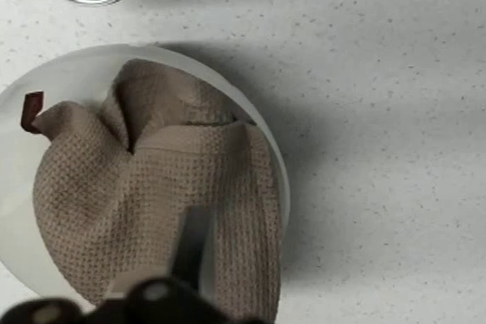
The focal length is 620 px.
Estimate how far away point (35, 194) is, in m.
0.408
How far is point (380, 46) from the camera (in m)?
0.431
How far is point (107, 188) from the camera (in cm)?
42.0
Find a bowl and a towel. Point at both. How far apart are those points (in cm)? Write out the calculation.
Bowl: pixel (3, 168), depth ~ 40.5 cm
Towel: pixel (157, 182), depth ~ 38.1 cm
Difference in the image plane ~ 10.5 cm
Depth difference = 40.5 - 38.1 = 2.4 cm
Total distance = sqrt(difference in the image plane**2 + depth difference**2) = sqrt(10.5**2 + 2.4**2) = 10.8 cm
